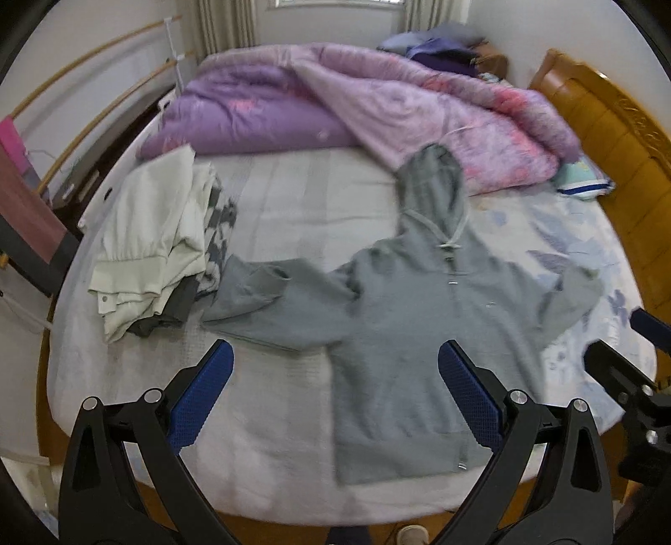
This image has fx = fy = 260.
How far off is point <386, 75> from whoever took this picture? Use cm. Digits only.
81.4
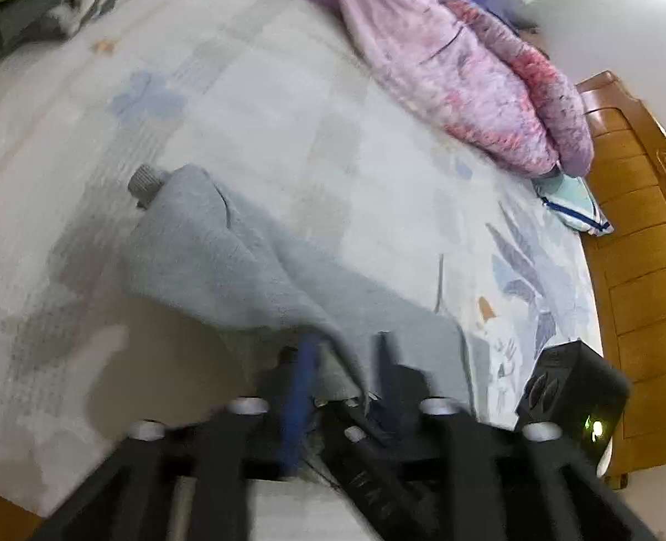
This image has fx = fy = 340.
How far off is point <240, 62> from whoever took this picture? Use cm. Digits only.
38.6
